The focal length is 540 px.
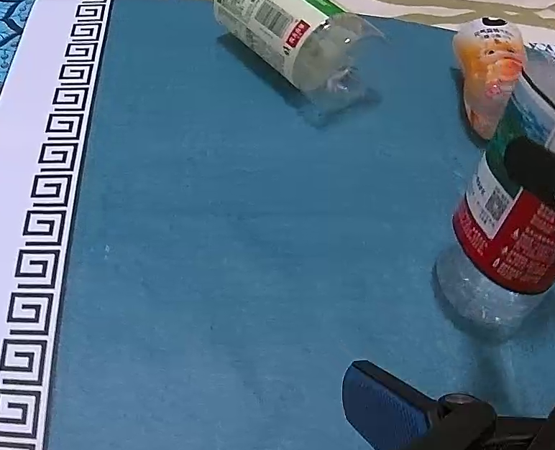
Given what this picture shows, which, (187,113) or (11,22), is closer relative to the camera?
(187,113)

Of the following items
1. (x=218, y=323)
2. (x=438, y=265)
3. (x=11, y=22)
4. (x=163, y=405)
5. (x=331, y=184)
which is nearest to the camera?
(x=163, y=405)

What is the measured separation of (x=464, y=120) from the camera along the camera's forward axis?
14.39 inches

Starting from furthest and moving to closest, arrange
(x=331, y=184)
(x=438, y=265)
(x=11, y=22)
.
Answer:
(x=11, y=22)
(x=331, y=184)
(x=438, y=265)

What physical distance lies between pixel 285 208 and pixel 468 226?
4.04 inches

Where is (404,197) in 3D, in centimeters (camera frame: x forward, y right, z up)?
(31.6, 7.7, 1.6)

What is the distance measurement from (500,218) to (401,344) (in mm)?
84

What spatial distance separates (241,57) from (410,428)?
0.306 m

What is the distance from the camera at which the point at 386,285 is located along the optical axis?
0.280m

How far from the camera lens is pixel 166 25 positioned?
1.225ft

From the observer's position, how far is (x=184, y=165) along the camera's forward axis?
30.2 centimetres

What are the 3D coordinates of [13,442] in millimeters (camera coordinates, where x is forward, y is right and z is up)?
(198, -112, -96)

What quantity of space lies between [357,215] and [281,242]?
4.9cm

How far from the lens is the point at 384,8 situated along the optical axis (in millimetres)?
721

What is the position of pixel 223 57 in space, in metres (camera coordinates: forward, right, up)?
(0.360, -0.035, 0.117)

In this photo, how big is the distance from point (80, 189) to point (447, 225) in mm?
212

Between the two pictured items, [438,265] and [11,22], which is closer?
[438,265]

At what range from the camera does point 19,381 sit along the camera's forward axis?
0.705 feet

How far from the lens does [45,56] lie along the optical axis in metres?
0.337

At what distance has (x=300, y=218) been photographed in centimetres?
29.5

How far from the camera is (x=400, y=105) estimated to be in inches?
14.24

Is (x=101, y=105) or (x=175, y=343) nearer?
(x=175, y=343)

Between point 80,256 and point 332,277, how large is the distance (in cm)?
13.0
